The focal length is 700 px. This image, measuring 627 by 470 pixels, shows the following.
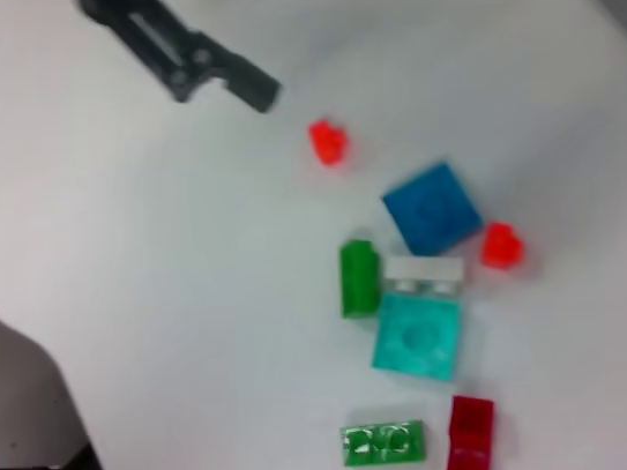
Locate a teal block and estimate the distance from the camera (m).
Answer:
(416, 334), 0.283 m

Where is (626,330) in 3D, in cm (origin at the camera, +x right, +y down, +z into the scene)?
(12.0, 3.7, 27.0)

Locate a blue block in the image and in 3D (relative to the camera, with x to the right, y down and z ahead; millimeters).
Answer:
(433, 208), at (51, -11, 295)

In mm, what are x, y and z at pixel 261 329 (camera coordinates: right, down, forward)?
(-23, 42, 313)

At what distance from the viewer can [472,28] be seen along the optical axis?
32.4 cm

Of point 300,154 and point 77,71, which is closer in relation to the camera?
point 300,154

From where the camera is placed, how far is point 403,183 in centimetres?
30.2

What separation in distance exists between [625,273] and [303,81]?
0.170 metres

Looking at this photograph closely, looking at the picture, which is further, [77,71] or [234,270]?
[77,71]

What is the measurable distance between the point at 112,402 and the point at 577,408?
0.661ft

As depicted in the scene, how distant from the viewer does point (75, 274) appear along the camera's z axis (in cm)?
35.0

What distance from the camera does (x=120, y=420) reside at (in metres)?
0.321

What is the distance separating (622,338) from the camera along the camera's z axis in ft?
0.885

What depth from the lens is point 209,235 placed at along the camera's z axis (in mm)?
334

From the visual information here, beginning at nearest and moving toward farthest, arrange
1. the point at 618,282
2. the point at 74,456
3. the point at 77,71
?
the point at 618,282, the point at 77,71, the point at 74,456

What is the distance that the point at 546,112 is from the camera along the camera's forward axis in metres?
0.302

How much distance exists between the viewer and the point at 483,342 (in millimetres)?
284

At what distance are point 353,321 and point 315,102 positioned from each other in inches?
4.28

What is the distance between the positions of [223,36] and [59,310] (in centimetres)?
16.1
